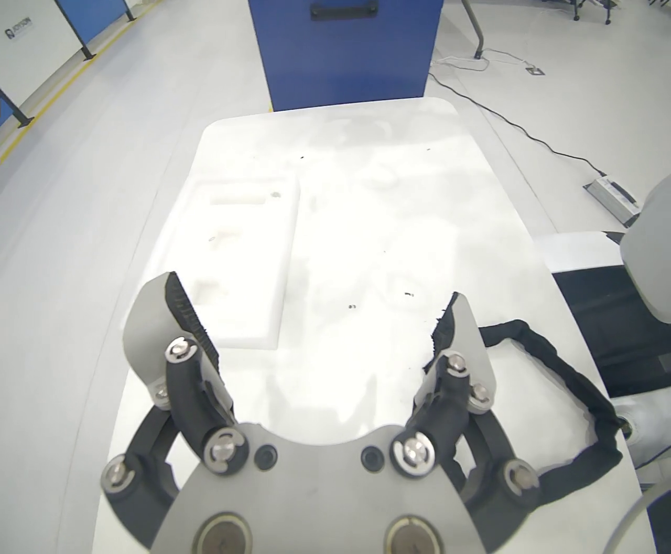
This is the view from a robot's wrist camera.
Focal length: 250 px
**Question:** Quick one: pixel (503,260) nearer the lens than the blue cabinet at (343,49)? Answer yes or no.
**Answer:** yes

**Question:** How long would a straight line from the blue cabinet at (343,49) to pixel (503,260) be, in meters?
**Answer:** Straight line: 0.573 m.

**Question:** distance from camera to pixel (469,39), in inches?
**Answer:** 82.2 in.

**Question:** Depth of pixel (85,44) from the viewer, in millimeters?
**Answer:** It's roughly 2715 mm from the lens.

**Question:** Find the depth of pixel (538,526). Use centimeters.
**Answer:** 21.1 cm, roughly.

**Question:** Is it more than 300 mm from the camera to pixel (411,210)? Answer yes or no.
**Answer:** yes

